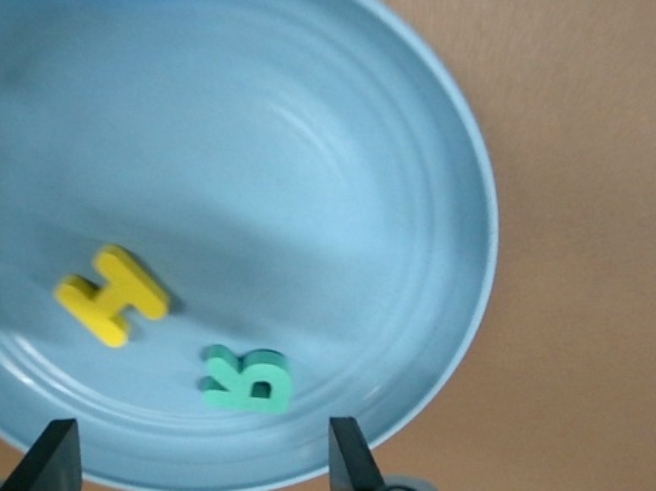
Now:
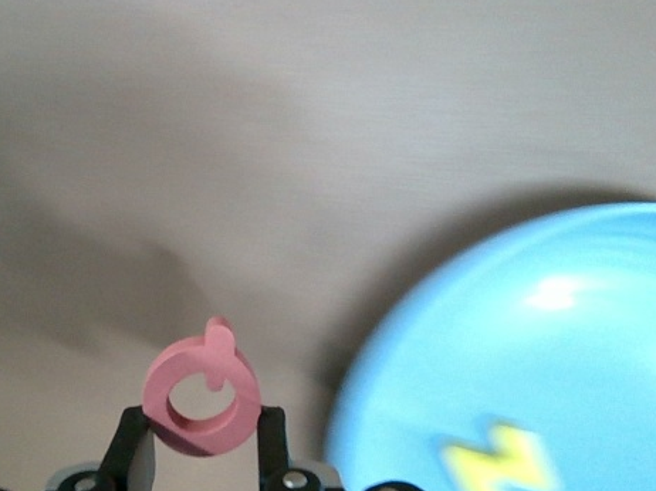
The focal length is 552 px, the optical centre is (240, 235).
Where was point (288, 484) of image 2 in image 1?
on the gripper
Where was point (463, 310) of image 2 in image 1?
[1, 136]
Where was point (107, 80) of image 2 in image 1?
out of view
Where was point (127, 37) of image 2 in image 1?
out of view
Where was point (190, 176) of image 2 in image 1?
out of view
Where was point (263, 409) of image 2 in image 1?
on the gripper
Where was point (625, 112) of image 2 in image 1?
out of view
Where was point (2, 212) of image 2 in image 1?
out of view
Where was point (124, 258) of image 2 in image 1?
out of view
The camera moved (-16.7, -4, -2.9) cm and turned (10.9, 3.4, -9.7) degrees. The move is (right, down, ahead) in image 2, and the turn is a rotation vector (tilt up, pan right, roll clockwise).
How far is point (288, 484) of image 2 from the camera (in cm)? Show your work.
Match in image 1: it moves with the camera, so can't triangulate
Estimated depth ≈ 11.4 cm
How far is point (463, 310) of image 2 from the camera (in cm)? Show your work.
Match in image 1: (1, 136)
Lens distortion: small
Without the rotation = (1, 136) rotated by (-10.9, -3.4, 9.7) degrees = (-21, 199)
Parallax in x = -21 - 463 = -484 px
Pixels from centre = -21 - 240 = -261 px
Depth = (focal length · move right - pixels from centre · move ahead) / parallax = (552 · (-16.7) - (-261) · (-2.9)) / (-484) = (-9218.4 - 756.9) / (-484) = -9975.3 / (-484) = 20.6 cm
